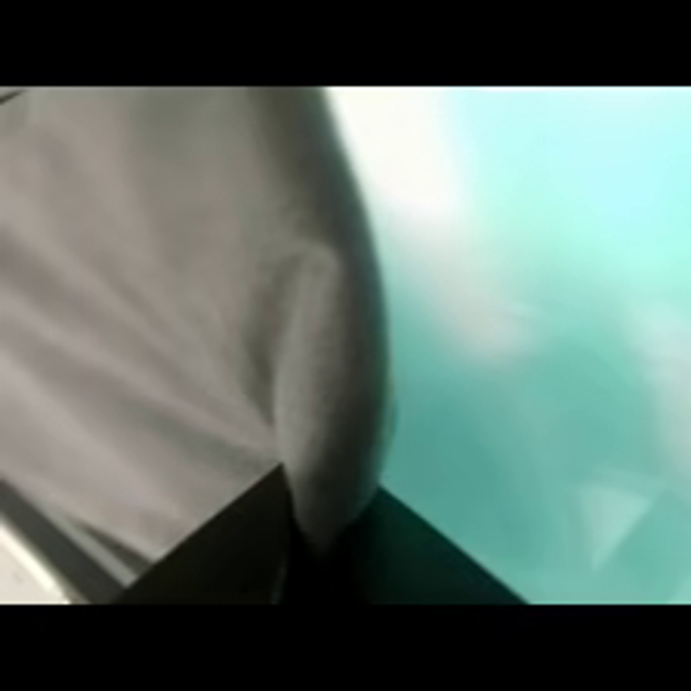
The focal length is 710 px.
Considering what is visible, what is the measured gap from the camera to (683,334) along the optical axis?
0.10 meters

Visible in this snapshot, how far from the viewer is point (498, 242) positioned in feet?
0.36

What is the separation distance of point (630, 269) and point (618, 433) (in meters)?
0.03

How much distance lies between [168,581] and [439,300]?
0.07 metres

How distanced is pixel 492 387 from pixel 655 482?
31 mm

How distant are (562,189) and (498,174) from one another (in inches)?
0.40

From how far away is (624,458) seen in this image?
4.68 inches

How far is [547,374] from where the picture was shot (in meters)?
0.12

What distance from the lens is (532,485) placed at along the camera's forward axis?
140mm

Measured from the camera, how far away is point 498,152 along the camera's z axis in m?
0.10

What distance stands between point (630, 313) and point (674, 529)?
42 mm

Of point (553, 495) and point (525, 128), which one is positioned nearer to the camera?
point (525, 128)

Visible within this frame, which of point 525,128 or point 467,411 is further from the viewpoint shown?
point 467,411

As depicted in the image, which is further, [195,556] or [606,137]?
[195,556]

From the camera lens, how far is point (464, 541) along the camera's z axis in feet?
0.55

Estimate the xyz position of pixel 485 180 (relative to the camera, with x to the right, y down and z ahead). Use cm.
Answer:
(2.8, -3.1, 10.6)

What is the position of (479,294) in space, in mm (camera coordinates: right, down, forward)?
(31, -15, 120)

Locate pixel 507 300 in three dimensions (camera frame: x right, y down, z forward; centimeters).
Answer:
(3.4, -1.4, 11.7)

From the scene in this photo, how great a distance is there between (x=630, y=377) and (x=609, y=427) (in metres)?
0.01

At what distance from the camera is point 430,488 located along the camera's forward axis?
0.17 m

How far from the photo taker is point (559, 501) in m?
0.14
